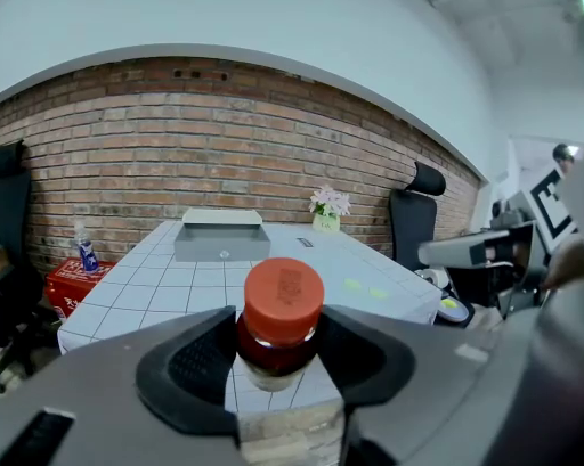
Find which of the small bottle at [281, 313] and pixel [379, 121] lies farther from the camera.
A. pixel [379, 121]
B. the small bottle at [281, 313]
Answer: A
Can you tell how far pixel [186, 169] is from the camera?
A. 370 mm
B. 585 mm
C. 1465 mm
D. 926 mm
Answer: B
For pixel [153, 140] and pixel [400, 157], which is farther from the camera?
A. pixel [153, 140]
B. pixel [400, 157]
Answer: B
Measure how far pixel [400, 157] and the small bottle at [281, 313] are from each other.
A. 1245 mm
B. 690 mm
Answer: A
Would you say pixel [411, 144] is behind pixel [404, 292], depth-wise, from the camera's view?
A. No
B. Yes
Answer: B
